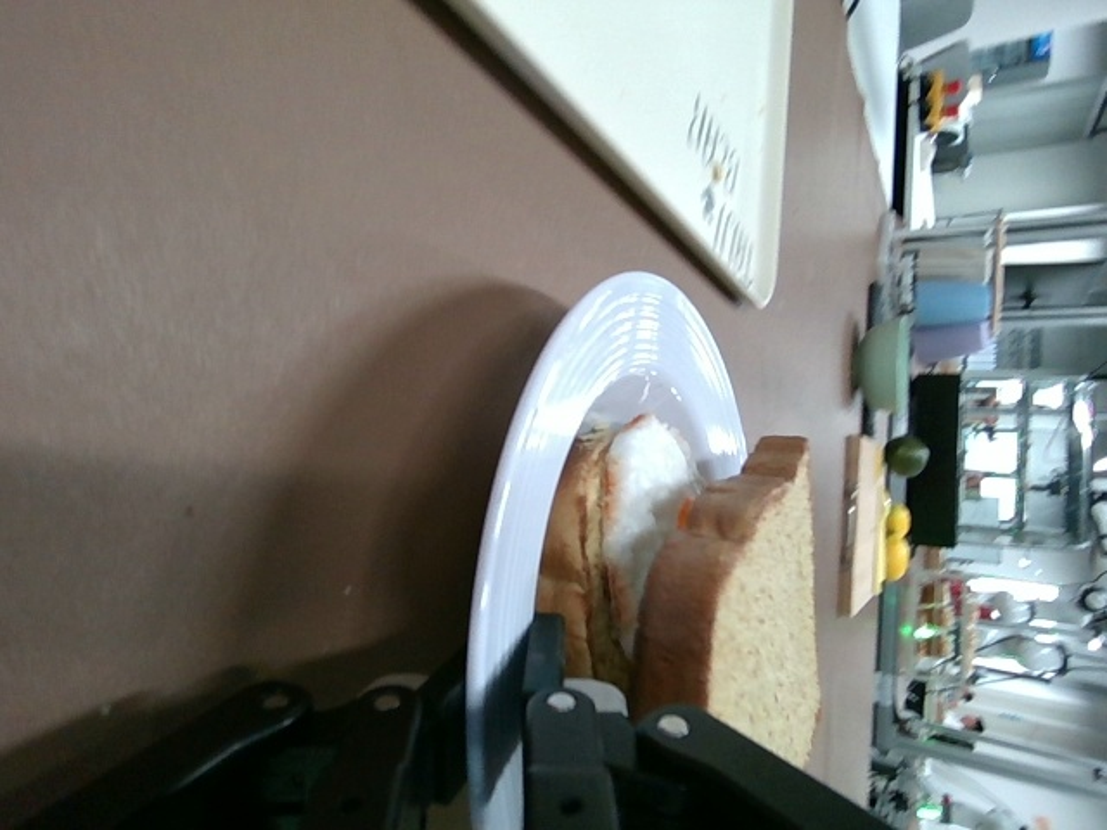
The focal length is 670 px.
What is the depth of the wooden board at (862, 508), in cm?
94.5
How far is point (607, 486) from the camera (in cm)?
19.1
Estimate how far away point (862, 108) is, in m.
0.920
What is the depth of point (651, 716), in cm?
11.3
